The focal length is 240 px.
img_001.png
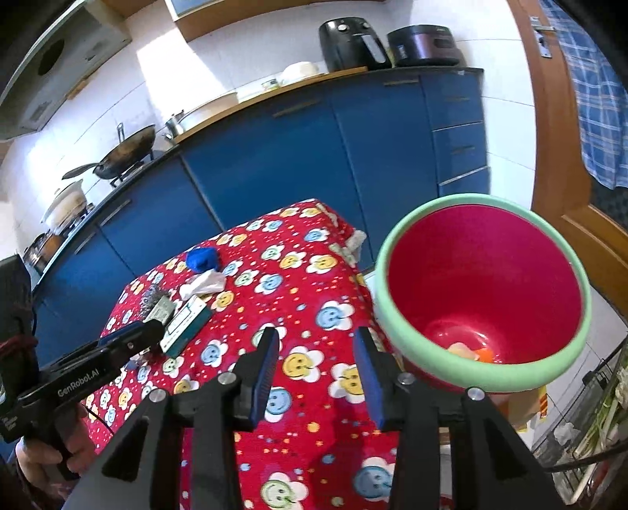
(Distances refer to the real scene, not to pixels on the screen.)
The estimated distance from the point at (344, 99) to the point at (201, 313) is 701 mm.
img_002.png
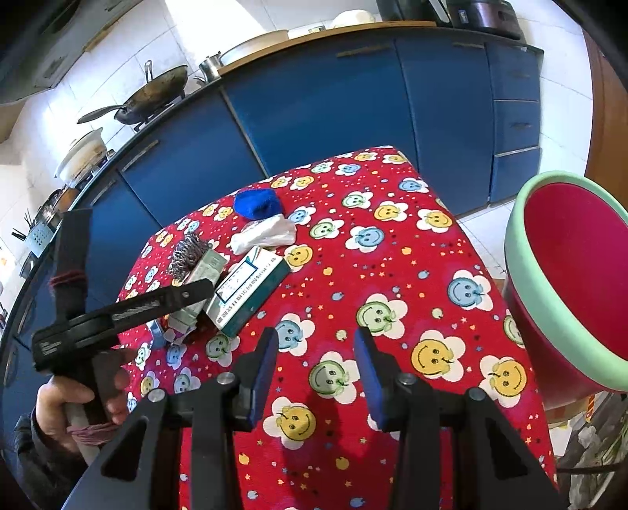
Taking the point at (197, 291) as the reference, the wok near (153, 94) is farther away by 284 mm.
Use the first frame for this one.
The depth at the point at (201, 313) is 288 mm.
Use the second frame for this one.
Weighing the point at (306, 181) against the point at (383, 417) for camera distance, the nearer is the point at (383, 417).
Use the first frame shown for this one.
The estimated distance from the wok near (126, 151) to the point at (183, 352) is 806 mm.
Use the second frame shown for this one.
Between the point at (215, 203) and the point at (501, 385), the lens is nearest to the point at (501, 385).
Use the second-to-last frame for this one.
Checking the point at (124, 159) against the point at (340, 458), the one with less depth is the point at (340, 458).
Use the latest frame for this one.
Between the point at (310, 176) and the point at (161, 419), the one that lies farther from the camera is the point at (310, 176).
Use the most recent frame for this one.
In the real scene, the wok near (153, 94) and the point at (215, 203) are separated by 544 mm, point to point.
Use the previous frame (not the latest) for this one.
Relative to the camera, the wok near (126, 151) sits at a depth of 585 mm.
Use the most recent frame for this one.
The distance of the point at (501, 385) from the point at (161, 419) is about 179 mm.
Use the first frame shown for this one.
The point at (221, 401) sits 65 mm from the camera.
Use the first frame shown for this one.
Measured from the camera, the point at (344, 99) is 596 mm away.
